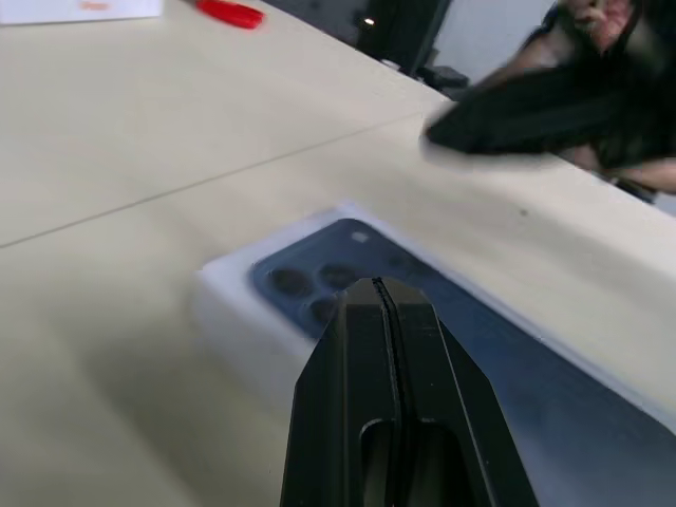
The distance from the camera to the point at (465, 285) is 17.8 cm.
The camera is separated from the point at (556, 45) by 15.7 cm.
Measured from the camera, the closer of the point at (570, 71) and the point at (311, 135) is the point at (570, 71).
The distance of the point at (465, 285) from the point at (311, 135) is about 21.6 cm.
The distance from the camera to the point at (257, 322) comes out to 14.1 cm.
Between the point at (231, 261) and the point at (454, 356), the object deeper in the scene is the point at (231, 261).
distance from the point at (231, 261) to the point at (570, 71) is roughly 14.1 cm
